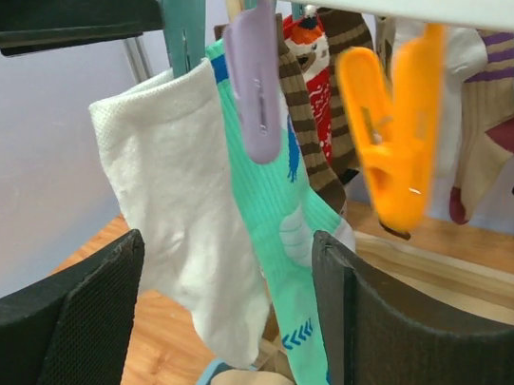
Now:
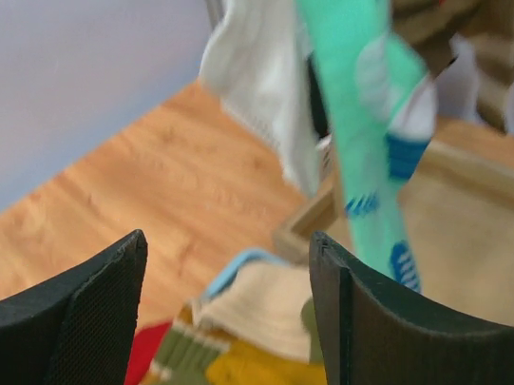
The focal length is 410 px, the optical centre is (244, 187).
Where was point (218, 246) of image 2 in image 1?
[188, 354]
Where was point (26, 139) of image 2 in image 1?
out of view
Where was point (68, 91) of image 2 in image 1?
[27, 218]
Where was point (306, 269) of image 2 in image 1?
[271, 372]
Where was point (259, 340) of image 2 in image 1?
out of view
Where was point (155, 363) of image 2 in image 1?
out of view
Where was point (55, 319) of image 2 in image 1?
on the gripper
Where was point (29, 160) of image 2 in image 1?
out of view
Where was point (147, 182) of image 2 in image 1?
hidden
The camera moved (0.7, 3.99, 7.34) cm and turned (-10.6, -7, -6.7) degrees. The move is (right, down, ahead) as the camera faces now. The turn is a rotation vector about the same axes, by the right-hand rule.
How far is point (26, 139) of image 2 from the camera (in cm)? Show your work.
Match in image 1: out of view, so can't triangulate
Depth ≈ 68.9 cm
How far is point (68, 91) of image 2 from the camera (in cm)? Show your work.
Match in image 1: (27, 218)
Lens distortion: small
Without the rotation = (27, 218) rotated by (10.6, 7, 6.7) degrees = (88, 121)
Parallax in y = 121 - 91 = 30 px
Pixels from centre = 121 - 187 = -66 px
Depth = (focal length * move down - pixels from centre * move ahead) / parallax = (410 * 3.99 - (-66) * 7.34) / 30 = (1635.9 - (-484.44)) / 30 = 2120.34 / 30 = 70.7 cm
